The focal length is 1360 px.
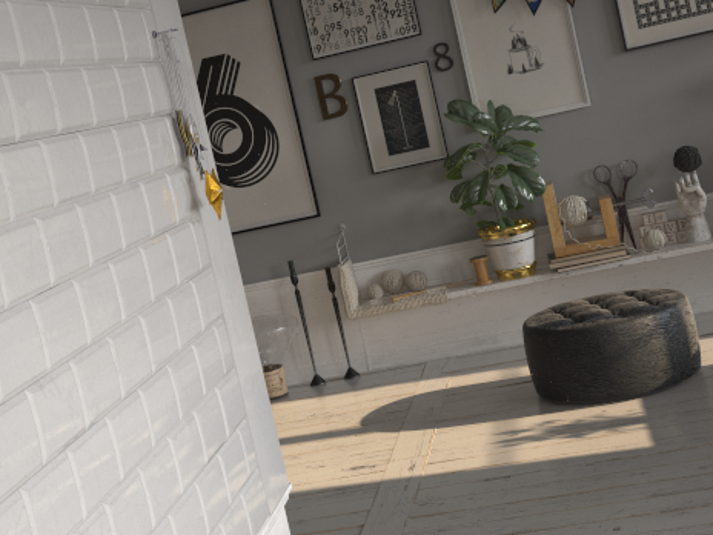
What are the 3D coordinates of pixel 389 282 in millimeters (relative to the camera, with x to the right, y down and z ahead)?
(171, 76, 7271)

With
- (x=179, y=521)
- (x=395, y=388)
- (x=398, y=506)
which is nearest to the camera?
(x=179, y=521)

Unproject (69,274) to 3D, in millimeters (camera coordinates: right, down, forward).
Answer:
(-478, 12, 2239)

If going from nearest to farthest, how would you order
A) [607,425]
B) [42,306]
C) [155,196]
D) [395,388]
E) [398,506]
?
1. [42,306]
2. [155,196]
3. [398,506]
4. [607,425]
5. [395,388]

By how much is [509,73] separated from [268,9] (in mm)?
1322

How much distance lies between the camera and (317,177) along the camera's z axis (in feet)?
24.2

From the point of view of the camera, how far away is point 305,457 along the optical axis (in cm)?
599

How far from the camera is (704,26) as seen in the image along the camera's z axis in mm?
6962

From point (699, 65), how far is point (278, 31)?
2170 millimetres

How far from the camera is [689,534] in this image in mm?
4197

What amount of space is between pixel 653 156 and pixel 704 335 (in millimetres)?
1011

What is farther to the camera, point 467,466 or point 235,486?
point 467,466

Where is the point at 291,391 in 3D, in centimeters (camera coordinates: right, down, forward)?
(-36, 67, 740)

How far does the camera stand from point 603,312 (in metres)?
5.96

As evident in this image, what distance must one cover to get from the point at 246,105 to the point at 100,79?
4.79 m

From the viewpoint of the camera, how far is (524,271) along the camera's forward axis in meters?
7.02

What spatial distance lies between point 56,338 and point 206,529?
73 cm

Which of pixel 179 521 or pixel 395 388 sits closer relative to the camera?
pixel 179 521

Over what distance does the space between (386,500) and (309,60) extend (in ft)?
9.65

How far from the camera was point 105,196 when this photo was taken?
2.49 meters

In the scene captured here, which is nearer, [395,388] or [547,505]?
[547,505]

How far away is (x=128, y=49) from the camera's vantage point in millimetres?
2787

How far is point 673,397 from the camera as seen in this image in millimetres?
5716
